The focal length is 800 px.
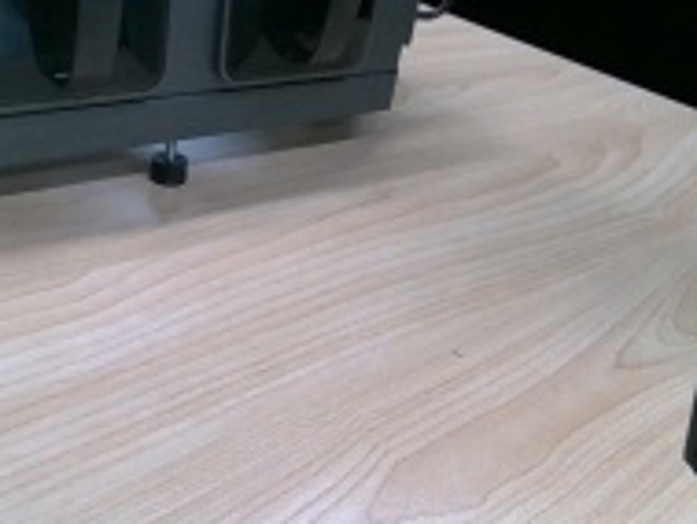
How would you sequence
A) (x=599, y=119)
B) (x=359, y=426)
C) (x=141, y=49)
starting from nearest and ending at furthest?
(x=359, y=426) < (x=141, y=49) < (x=599, y=119)

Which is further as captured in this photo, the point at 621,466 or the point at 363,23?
the point at 363,23

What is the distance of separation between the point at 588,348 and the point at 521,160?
0.185m

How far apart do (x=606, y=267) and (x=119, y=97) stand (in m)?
0.218

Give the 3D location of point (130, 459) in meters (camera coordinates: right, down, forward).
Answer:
(-0.057, 0.052, 0.204)

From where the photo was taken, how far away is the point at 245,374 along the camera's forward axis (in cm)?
24.6

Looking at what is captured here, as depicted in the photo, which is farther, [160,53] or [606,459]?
[160,53]

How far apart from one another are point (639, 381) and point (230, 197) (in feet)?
0.581

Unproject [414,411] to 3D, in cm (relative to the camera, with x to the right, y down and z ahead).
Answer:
(1.9, 4.5, 24.9)

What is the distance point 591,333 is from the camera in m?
0.311

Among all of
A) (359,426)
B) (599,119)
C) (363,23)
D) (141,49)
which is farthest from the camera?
(599,119)

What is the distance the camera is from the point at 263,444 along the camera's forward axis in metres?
0.221

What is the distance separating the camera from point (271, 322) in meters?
0.273

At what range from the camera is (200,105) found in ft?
1.110

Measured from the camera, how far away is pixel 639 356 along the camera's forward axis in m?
0.304

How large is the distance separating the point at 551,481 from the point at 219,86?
0.674ft

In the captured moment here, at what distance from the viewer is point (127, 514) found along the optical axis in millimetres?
188

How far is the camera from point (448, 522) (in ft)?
0.694

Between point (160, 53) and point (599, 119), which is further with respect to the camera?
point (599, 119)

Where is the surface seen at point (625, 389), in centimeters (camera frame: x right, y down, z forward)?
(9.1, 4.2, 28.3)

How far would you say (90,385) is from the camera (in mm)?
225

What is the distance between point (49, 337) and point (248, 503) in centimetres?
8.6

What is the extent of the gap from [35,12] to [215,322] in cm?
12.5
